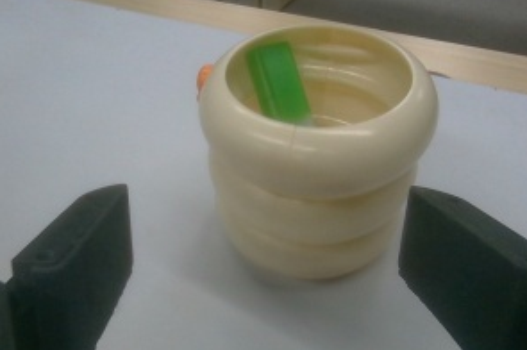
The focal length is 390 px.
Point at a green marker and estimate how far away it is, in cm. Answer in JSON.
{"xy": [272, 68], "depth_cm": 19.5}
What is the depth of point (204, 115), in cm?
16.8
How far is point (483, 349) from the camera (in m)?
0.073
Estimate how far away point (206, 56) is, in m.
0.365
